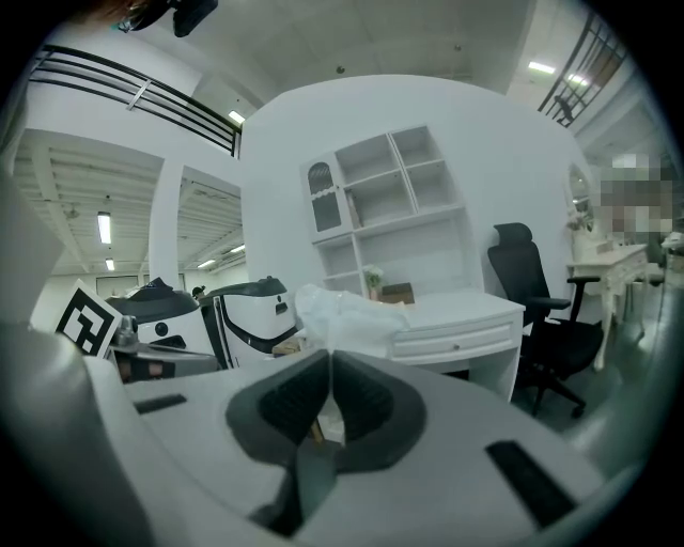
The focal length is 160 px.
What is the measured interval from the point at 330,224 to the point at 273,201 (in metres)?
0.888

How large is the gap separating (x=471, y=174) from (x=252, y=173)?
7.102 ft

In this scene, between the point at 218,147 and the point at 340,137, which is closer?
the point at 340,137

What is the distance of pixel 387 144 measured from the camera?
957 mm

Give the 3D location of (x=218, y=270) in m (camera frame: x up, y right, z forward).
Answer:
(0.090, -3.965, 4.755)

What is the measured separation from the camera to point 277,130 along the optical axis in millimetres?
1481

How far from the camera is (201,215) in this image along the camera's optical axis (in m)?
2.215

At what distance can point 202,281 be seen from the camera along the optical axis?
15.734 ft

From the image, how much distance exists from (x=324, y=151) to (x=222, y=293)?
144.8 centimetres

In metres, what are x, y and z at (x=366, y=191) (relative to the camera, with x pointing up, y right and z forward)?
(0.588, 0.215, 1.076)

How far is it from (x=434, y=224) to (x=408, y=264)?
0.340m

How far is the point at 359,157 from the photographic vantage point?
108.2cm

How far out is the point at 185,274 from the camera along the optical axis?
4.321 metres

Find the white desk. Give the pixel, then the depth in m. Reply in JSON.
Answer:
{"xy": [461, 309], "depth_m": 0.594}

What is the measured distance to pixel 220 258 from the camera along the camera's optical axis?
13.713 feet

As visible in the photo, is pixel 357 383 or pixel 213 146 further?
pixel 213 146

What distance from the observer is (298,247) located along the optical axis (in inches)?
56.04

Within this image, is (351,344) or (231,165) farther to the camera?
(231,165)

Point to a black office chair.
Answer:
(535, 309)
